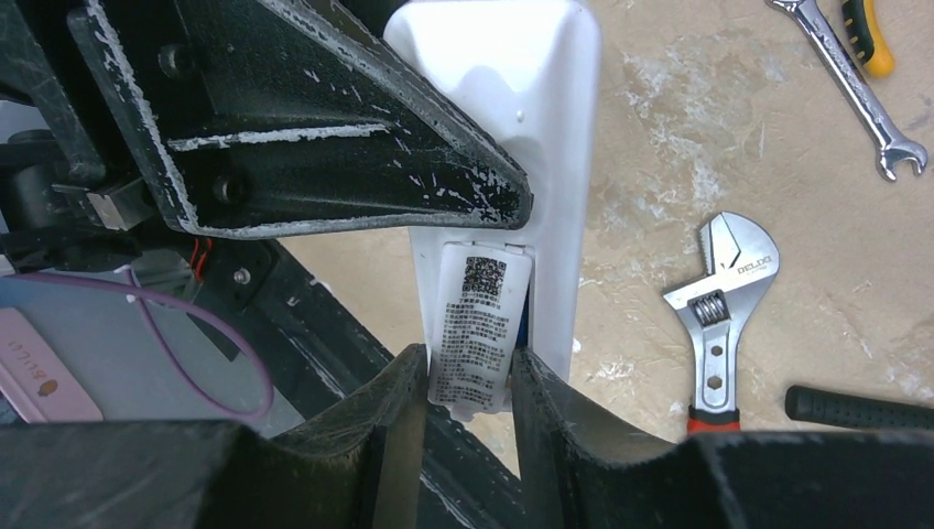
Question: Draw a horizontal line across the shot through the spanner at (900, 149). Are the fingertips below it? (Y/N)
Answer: Y.

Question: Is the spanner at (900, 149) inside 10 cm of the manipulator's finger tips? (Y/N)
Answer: N.

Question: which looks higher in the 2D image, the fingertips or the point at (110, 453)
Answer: The fingertips.

